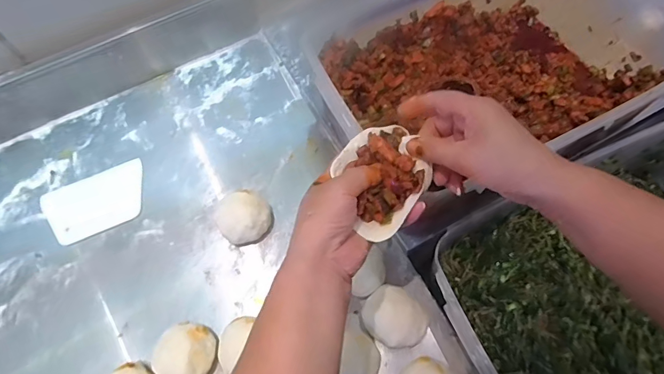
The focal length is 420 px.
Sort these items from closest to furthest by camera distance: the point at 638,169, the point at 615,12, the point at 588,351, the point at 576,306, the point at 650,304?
the point at 650,304 < the point at 588,351 < the point at 576,306 < the point at 615,12 < the point at 638,169

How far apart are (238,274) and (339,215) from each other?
0.29 m

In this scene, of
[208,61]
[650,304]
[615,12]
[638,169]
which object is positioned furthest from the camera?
[208,61]

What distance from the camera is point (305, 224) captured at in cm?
31.7

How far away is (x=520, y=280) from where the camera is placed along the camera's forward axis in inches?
18.89

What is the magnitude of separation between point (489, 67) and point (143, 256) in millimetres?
558

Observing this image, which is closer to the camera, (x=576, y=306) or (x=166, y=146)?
(x=576, y=306)

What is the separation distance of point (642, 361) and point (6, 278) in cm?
80.2

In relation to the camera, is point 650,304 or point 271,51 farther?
point 271,51

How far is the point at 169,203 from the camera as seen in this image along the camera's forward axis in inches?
24.20

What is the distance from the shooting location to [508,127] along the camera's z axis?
32.4 cm

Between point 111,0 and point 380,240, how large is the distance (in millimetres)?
653

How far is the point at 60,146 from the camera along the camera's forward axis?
26.40 inches

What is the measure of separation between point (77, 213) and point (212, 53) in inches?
13.55

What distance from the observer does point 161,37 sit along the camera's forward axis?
2.313 feet

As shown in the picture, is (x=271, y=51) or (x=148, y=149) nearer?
(x=148, y=149)

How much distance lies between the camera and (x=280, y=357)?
0.29m

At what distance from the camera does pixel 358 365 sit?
1.568ft

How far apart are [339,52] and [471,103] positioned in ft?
0.87

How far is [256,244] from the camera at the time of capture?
57.8 cm

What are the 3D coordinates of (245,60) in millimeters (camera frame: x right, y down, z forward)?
(-150, -220, 732)

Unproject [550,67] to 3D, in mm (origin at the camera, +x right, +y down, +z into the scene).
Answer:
(308, -168, 592)

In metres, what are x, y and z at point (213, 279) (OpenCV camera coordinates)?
(-0.158, 0.124, 0.562)
